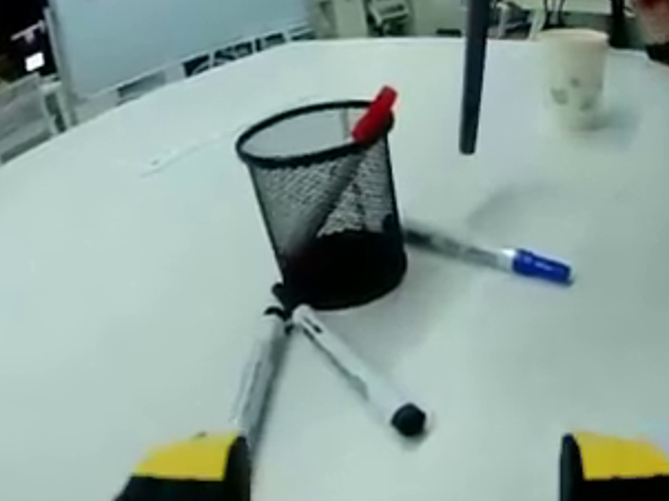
> If the camera focused exactly on the blue-capped pen at (x=512, y=260), would the paper cup at (x=577, y=52) be blurred because it lies behind the focus or in front of the focus?
behind the focus
> When painting this scene from back to front, would the blue-capped pen at (x=512, y=260) be painted before the paper cup at (x=577, y=52)?
no
> If a banner gradually covered the image from the top down, which of the blue-capped pen at (x=512, y=260) or the paper cup at (x=577, y=52) would be hidden first?
the paper cup
